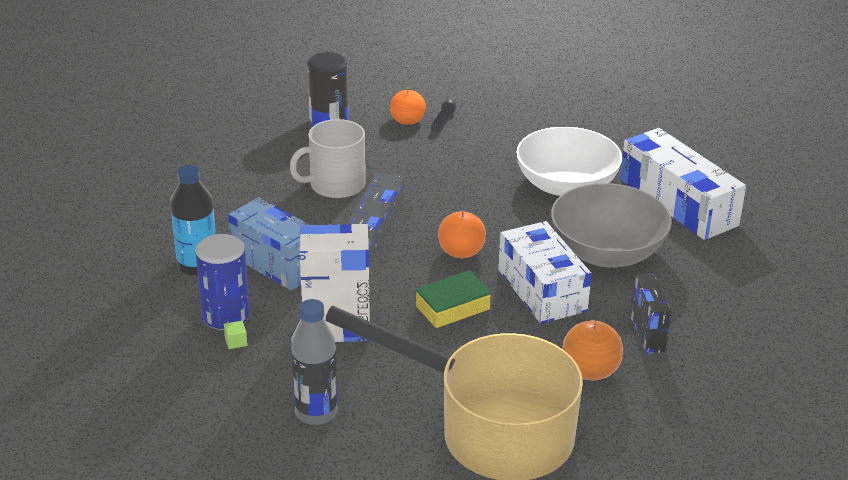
Euclidean the bowl at pixel <610, 223>–the spot at pixel <523, 68> = 0.52 m.
the box at pixel <650, 313> camera depth = 1.85 m.
camera range to the bowl at pixel <610, 223> = 2.12 m.
foreground pick, the spot at pixel <312, 65> vs the spot at pixel <517, 326> = The spot at pixel <517, 326>.
camera depth of the spot at pixel <440, 364> = 1.73 m.
the spot at pixel <654, 196> z-depth = 2.18 m.
the spot at pixel <30, 4> depth value = 2.73 m.
the spot at pixel <517, 326> distance from the box at pixel <650, 313> = 0.19 m.
